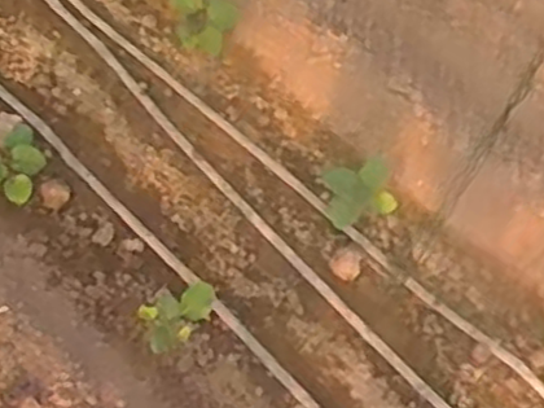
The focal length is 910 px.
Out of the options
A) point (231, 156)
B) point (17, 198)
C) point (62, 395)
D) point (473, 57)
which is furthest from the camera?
point (473, 57)

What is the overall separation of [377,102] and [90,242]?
0.70 metres

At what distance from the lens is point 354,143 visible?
204.7 centimetres

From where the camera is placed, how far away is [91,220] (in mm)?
1901

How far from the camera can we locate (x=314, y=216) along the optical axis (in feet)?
6.49

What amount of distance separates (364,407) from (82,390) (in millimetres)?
539

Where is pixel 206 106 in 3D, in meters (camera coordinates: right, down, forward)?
(-0.151, -0.224, 2.092)

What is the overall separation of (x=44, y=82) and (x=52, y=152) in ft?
0.78

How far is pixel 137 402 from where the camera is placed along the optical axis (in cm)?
168.4

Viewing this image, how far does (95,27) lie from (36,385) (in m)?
0.93

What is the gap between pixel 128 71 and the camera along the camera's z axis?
2083 millimetres

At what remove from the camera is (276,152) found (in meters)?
2.05

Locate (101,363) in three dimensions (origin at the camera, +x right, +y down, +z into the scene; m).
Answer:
(-0.322, 0.301, 1.712)

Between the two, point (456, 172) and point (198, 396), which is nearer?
point (198, 396)

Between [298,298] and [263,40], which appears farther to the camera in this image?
[263,40]

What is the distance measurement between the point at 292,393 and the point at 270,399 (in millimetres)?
45

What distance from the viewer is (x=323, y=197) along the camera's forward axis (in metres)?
1.98

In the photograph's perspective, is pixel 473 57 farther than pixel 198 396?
Yes

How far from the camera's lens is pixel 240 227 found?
1.96 m

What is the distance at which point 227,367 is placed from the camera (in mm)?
1792

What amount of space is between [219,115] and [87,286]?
1.724ft

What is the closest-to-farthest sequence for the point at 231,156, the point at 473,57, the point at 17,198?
the point at 17,198 → the point at 231,156 → the point at 473,57

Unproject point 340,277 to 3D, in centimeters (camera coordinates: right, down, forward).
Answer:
(14.0, 15.3, 191.9)
